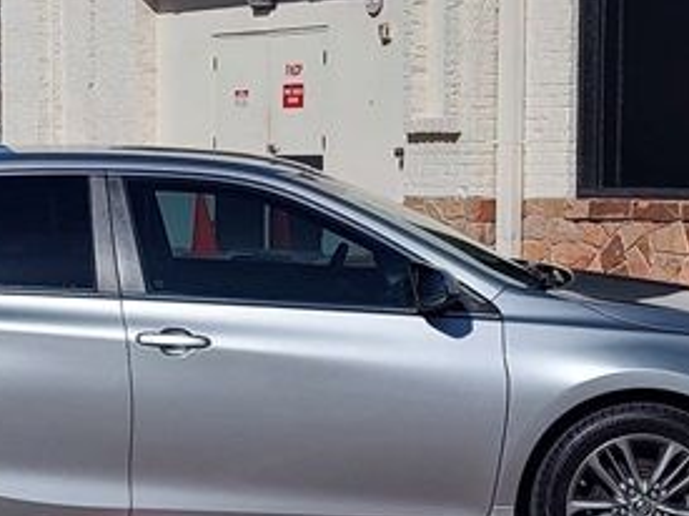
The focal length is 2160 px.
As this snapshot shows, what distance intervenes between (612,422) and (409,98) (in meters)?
10.9

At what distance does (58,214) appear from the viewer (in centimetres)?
768

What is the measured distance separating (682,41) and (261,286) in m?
9.57

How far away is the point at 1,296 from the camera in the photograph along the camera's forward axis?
752cm

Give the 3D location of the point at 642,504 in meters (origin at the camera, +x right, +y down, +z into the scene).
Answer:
(1.04, 0.86, 7.58)

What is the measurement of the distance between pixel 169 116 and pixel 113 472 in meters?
15.4

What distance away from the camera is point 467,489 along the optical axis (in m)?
7.51

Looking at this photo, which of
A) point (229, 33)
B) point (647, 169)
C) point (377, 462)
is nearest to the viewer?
point (377, 462)

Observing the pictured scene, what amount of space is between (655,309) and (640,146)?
9.36 meters

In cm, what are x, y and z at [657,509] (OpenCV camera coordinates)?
(109, 88, 759)

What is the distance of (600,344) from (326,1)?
13323 millimetres

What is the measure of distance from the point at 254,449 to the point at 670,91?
9887 mm

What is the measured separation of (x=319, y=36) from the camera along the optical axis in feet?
67.6

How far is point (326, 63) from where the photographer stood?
20.5 metres

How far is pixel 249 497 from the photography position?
7.47m

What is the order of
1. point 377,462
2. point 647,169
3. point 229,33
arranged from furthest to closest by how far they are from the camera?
point 229,33 → point 647,169 → point 377,462

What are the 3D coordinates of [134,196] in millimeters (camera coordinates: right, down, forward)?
(-756, -221, 7728)

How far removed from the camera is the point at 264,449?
7.43 metres

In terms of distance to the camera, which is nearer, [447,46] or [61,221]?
[61,221]

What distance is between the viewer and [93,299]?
296 inches

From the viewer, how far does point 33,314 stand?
7.47 meters

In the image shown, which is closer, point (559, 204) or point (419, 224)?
point (419, 224)

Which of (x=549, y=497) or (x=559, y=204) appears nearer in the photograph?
(x=549, y=497)
